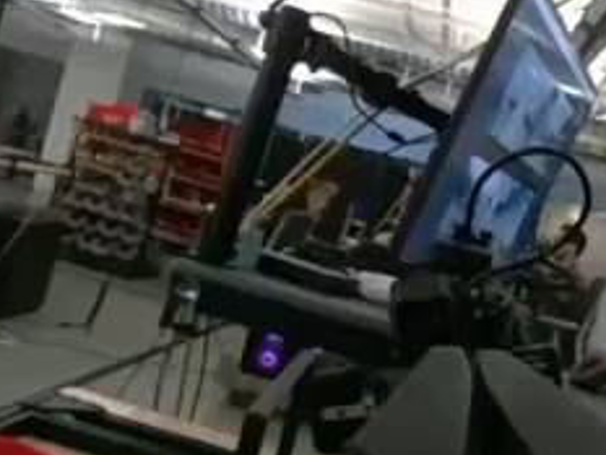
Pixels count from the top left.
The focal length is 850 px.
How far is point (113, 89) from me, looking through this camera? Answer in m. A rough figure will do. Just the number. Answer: 5.5
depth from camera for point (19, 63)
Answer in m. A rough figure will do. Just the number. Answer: 5.6
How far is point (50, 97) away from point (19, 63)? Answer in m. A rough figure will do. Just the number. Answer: 0.3
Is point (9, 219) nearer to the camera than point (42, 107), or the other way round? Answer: point (9, 219)
